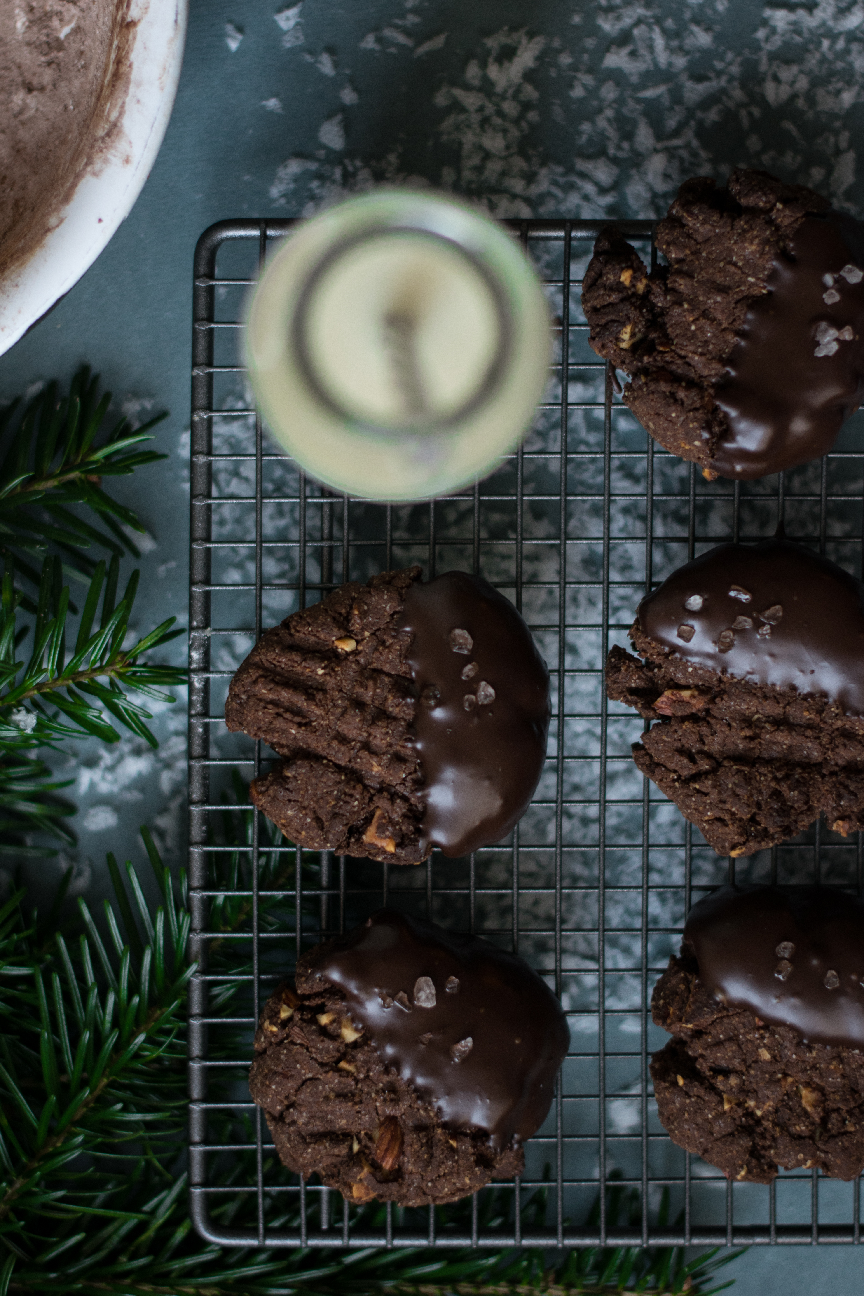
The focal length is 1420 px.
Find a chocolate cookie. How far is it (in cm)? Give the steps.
Position in the image: (396, 718)
Edge pixels: (231, 729), (547, 690)
Span in pixels = √((547 − 231)² + (729 − 690)²) = 318 px
Real span ≈ 7.4 cm
Depth = focal length × real span / span in pixels = 1420 × 7.4 / 318 = 33.0 cm
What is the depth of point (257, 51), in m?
0.37
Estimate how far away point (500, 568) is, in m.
0.37
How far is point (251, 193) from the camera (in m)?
0.37
